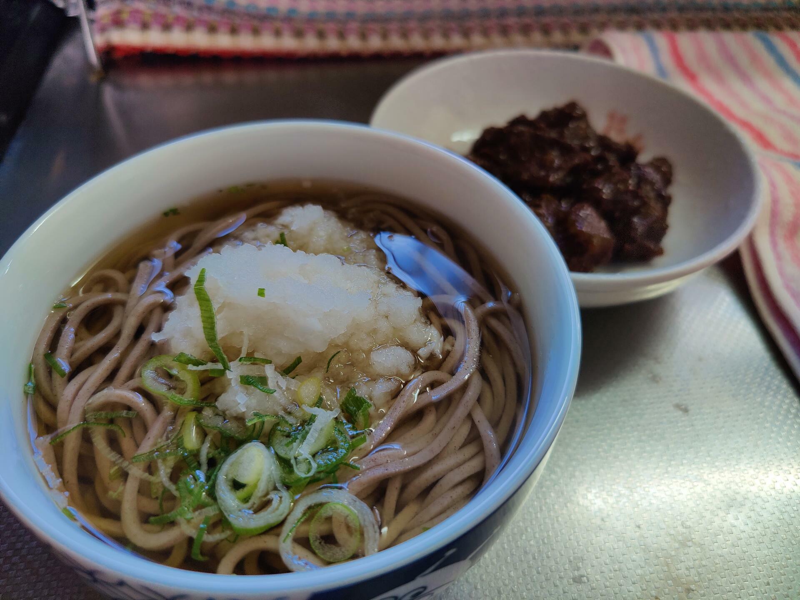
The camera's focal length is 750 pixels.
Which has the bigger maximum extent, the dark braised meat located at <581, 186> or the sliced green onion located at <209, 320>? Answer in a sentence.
Of the dark braised meat located at <581, 186> and the sliced green onion located at <209, 320>, the one you would call bigger is the dark braised meat.

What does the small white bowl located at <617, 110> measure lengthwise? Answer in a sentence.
In real life, the small white bowl located at <617, 110> is about 13.6 centimetres long.

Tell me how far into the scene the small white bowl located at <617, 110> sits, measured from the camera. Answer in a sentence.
From the viewpoint of this photo, the small white bowl located at <617, 110> is 28.7 centimetres away.

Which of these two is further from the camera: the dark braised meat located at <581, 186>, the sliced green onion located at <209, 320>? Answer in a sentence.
Measured from the camera, the farther of the dark braised meat located at <581, 186> and the sliced green onion located at <209, 320> is the dark braised meat.

